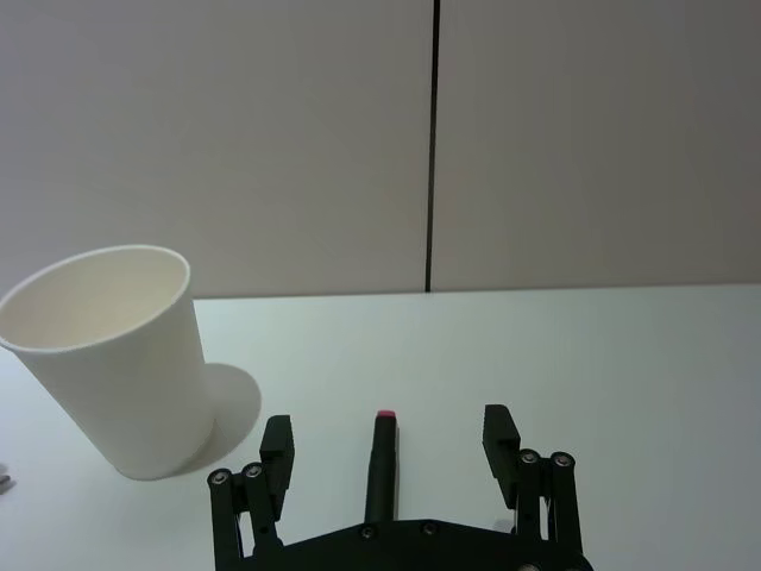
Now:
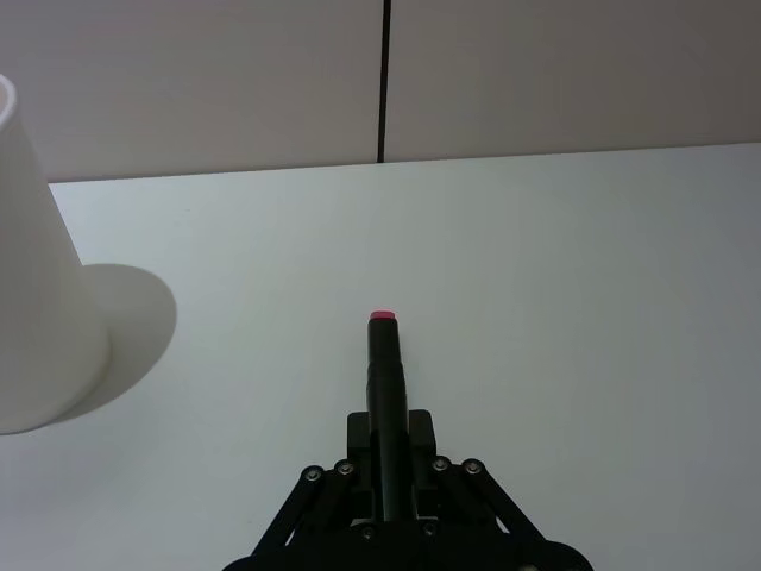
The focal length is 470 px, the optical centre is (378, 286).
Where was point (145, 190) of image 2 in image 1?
[248, 307]
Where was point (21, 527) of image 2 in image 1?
[142, 546]
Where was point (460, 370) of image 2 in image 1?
[466, 468]
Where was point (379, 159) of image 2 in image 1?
[427, 289]
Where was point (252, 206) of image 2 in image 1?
[323, 323]
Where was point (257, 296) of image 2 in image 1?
[318, 395]
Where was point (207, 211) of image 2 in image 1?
[290, 325]
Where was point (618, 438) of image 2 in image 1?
[592, 540]
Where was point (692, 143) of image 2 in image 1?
[708, 283]
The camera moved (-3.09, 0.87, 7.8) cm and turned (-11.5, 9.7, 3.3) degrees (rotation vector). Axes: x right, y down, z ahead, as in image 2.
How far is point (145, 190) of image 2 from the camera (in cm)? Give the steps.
In image 1: (248, 307)
Lens distortion: small
With the camera's turn undone = (248, 307) rotated by (11.5, -9.7, -3.3) degrees = (154, 221)
Shift in y = 221 − 190 = 31 px
Pixels from centre = 221 − 286 = -65 px
Depth = (focal length × move down − pixels from centre × move ahead) / shift = (470 × 0.87 − (-65) × 7.8) / 31 = (408.9 − (-507)) / 31 = 915.9 / 31 = 29.5 cm
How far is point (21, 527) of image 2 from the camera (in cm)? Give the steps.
In image 1: (142, 546)
Lens distortion: small
With the camera's turn undone = (142, 546) rotated by (11.5, -9.7, -3.3) degrees = (74, 467)
Shift in y = 467 − 527 = -60 px
Pixels from centre = 467 − 286 = 181 px
Depth = (focal length × move down − pixels from centre × move ahead) / shift = (470 × 0.87 − 181 × 7.8) / (-60) = (408.9 − 1411.8) / (-60) = -1002.9 / (-60) = 16.7 cm
